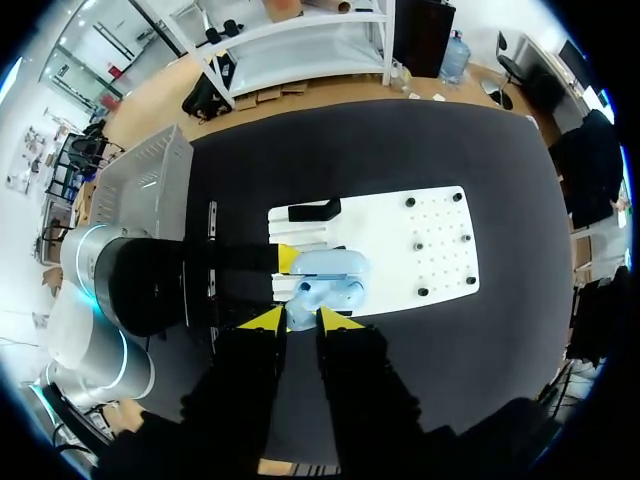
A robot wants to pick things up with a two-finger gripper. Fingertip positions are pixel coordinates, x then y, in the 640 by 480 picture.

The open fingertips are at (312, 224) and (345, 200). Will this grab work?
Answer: No

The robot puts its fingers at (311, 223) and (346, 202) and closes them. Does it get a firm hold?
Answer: No

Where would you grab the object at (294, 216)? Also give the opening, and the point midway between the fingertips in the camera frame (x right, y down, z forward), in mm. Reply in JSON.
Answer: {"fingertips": [[314, 200], [317, 230]], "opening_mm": 42, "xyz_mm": [11, -24, 278]}

